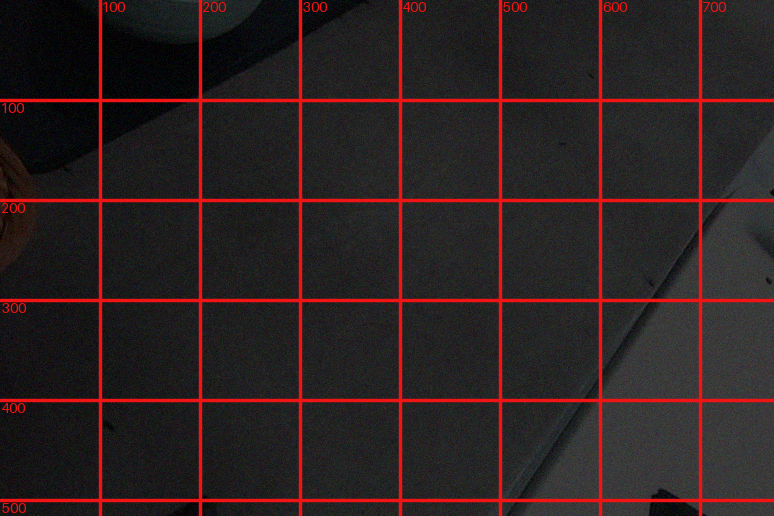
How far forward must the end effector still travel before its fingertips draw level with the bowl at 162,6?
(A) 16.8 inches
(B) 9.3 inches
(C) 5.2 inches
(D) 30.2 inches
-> (B)
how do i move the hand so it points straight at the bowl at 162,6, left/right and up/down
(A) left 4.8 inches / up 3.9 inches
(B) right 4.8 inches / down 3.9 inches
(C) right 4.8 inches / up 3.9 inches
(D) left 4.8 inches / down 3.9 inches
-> (A)
